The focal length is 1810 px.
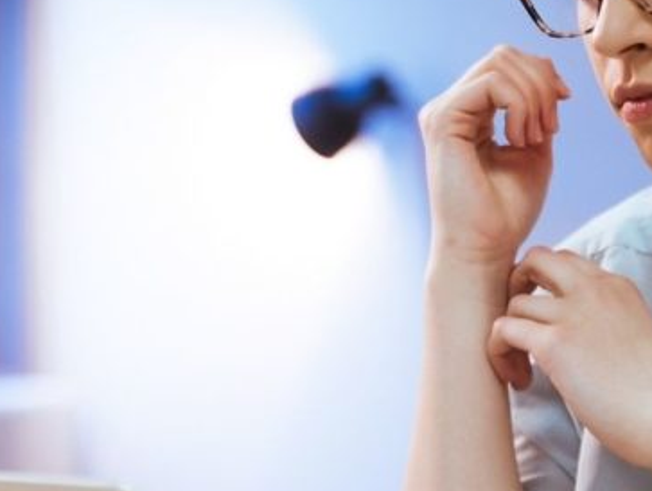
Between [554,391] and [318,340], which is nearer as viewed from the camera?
[554,391]

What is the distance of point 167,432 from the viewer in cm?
415

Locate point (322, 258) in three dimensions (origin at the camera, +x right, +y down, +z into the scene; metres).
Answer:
(-0.01, 0.03, 3.93)

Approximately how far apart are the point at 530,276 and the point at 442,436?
0.14 metres

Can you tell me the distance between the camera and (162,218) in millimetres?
4149

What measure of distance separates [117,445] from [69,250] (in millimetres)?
469

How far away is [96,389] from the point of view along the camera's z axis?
4238mm

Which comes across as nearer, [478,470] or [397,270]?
[478,470]

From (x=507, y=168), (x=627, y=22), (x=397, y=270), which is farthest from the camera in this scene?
(x=397, y=270)

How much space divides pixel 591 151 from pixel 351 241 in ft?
2.10

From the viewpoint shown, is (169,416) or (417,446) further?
(169,416)

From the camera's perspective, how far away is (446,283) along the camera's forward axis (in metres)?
1.36

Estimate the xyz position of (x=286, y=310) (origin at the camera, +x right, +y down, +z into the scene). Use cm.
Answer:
(-9, 14, 398)

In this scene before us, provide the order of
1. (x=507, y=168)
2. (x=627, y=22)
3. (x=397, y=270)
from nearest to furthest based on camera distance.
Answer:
(x=627, y=22) < (x=507, y=168) < (x=397, y=270)

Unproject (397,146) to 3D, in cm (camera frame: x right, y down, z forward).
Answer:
(15, -21, 380)

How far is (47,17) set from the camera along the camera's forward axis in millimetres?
4336

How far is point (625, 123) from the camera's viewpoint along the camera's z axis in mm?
1237

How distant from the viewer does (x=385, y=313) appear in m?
3.86

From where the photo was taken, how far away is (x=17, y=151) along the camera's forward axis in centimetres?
439

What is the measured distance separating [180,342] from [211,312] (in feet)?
0.35

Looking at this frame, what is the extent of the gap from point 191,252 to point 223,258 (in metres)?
0.09

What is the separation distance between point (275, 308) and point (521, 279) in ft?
8.71

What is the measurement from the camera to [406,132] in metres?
3.79
